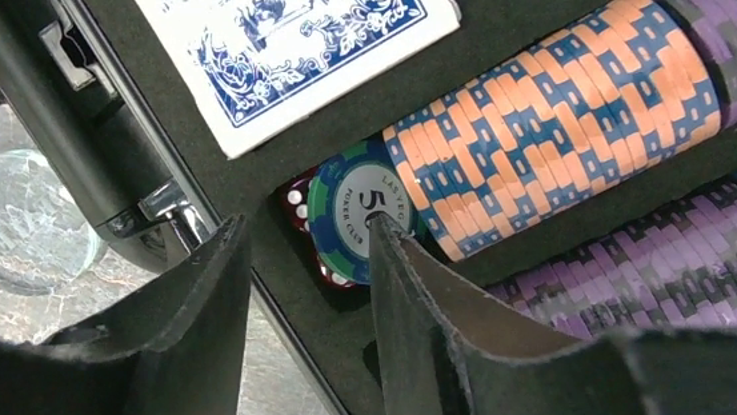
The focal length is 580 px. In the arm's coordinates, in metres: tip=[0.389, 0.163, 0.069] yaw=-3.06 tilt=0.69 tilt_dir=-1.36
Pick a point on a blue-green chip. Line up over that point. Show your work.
Blue-green chip: pixel (355, 184)
Going straight down, the gripper lands at: (311, 217)
Error right in the picture ≈ 0.012 m
Error up in the picture ≈ 0.010 m
Picture right, in the arm's axes = (cos(yaw), sin(yaw)) = (cos(-3.06), sin(-3.06)) = (-0.997, -0.082)
Picture up, in the arm's axes = (-sin(yaw), cos(yaw)) = (0.082, -0.997)
Move = error right × picture right + error up × picture up = 0.012 × (-0.997, -0.082) + 0.010 × (0.082, -0.997) = (-0.011, -0.011) m
Goal = tip + move = (0.389, 0.163) + (-0.011, -0.011) = (0.378, 0.152) m
Length of the move = √((-0.011)² + (-0.011)²) = 0.016 m
Lined up to begin with (within 0.02 m)? 0.016 < 0.02, so yes
